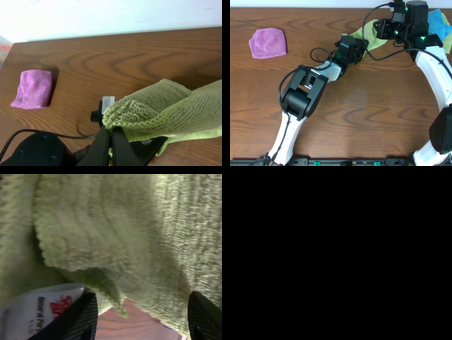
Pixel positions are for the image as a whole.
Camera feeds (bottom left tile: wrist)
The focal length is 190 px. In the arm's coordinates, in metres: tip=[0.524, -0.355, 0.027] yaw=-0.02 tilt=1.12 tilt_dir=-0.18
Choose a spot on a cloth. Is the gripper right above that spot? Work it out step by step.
Cloth: pixel (155, 215)
Spot straight below the gripper: (115, 292)
Offset right in the image ≈ 0.026 m
Offset up in the image ≈ 0.035 m
Image right, in the arm's axes = (cos(yaw), sin(yaw)) = (cos(-0.02), sin(-0.02)) = (1.000, -0.020)
Image up, in the arm's axes = (-sin(yaw), cos(yaw)) = (0.020, 1.000)
Move = offset right · image right + offset up · image up = 0.026 · (1.000, -0.020) + 0.035 · (0.020, 1.000) = (0.027, 0.034) m
Target = tip + move = (0.524, -0.355) + (0.027, 0.034) = (0.551, -0.321) m
Distance to move = √(0.027² + 0.034²) = 0.043 m
Lined up (within 0.02 m)? 0.043 ≥ 0.02, so no
